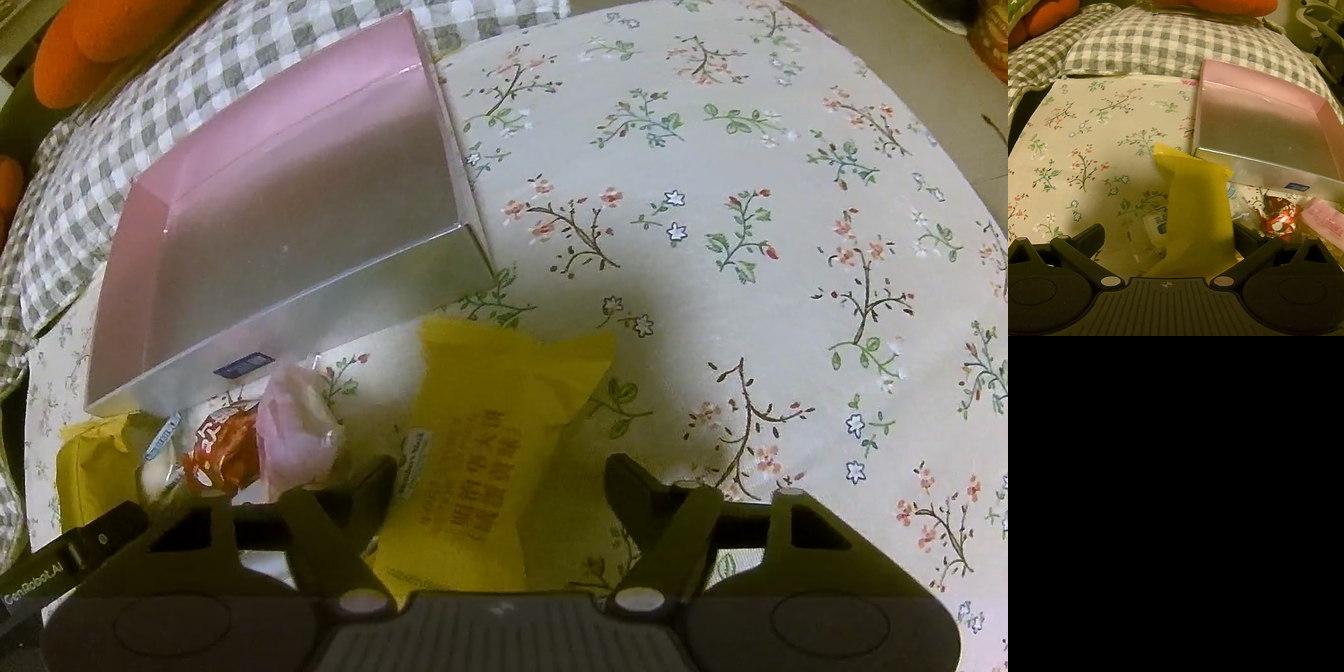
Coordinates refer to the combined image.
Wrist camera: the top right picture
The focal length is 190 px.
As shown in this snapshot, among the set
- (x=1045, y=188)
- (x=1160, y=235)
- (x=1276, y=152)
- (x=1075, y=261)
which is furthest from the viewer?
(x=1276, y=152)

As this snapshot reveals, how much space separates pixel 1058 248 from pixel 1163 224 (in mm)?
92

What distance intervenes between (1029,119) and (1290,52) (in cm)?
49.0

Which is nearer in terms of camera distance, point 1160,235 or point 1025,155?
point 1160,235

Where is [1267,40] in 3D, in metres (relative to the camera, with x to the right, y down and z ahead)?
(0.190, -0.267, 0.304)

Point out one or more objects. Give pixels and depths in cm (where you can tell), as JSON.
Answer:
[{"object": "small clear-wrapped sweet", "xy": [1158, 224]}, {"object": "yellow packet", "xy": [1198, 206], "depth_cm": 12.5}, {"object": "red foil candy", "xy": [1277, 222], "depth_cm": 15.8}, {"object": "pink box", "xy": [1267, 129], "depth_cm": 25.5}, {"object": "pink wrapped snack", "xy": [1333, 227]}]

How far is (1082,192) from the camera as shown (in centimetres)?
18.2

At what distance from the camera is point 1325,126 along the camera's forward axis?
27.0cm

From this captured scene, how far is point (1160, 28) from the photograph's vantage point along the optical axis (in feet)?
0.890

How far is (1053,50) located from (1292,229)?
1.545 feet

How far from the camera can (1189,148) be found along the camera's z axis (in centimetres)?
22.6

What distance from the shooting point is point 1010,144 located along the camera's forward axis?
19.2 cm

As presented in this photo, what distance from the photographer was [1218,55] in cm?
27.6

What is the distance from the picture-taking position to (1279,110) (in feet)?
0.933

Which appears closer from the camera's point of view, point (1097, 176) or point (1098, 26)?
point (1097, 176)

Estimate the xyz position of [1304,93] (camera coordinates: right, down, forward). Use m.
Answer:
(0.234, -0.138, 0.276)

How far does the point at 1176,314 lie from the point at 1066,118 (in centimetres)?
26.8

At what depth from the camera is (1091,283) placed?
0.057 metres
